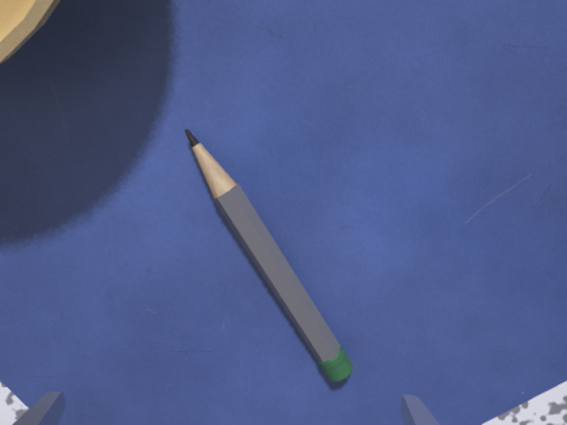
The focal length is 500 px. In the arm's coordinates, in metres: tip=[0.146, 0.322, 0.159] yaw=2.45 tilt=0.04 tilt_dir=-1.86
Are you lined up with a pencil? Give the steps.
Pencil: pixel (273, 265)
Going straight down, the gripper lands at: (250, 285)
Error right in the image ≈ 0.009 m
Error up in the image ≈ 0.011 m
Image right, in the arm's axes = (cos(yaw), sin(yaw)) = (cos(2.45), sin(2.45)) = (-0.770, 0.638)
Image up, in the arm's axes = (-sin(yaw), cos(yaw)) = (-0.638, -0.770)
Move = error right × image right + error up × image up = 0.009 × (-0.770, 0.638) + 0.011 × (-0.638, -0.770) = (-0.014, -0.003) m
Target = tip + move = (0.146, 0.322) + (-0.014, -0.003) = (0.132, 0.319) m
Distance to move = √((-0.014)² + (-0.003)²) = 0.014 m
Lined up (within 0.02 m)? 0.014 < 0.02, so yes
